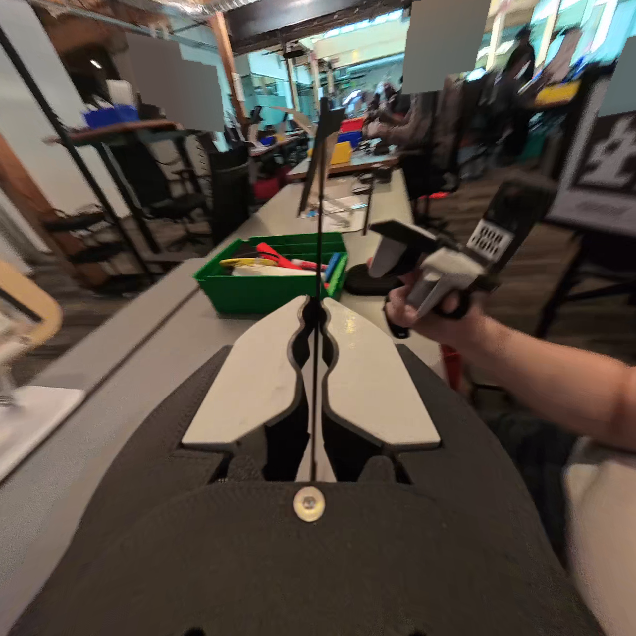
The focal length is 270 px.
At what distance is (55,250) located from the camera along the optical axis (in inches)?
92.59

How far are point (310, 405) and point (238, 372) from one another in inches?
12.68

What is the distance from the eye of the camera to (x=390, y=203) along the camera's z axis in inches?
46.47

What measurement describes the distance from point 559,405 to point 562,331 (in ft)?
4.578

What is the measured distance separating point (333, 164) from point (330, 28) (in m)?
5.128

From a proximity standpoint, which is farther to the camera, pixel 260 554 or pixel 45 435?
pixel 45 435

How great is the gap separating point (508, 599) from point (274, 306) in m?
0.538

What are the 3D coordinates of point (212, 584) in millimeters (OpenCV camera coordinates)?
(-16, 40, 40)

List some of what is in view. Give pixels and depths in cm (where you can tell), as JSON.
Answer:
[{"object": "thin black sheet", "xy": [318, 240]}, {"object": "green bin", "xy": [261, 292], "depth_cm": 53.8}, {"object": "grey table", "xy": [155, 361], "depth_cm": 51.0}]

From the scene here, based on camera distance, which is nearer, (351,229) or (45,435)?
(45,435)

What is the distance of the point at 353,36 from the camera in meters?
4.914

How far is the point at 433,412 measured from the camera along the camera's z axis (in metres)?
0.072

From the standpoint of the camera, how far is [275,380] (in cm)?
8.0

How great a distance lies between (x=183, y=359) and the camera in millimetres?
504

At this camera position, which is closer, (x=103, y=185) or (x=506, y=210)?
(x=506, y=210)

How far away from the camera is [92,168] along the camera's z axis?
4.361m

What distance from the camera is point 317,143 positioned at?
0.742m

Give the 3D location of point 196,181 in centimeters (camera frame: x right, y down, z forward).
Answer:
(-135.5, -152.5, 297.0)
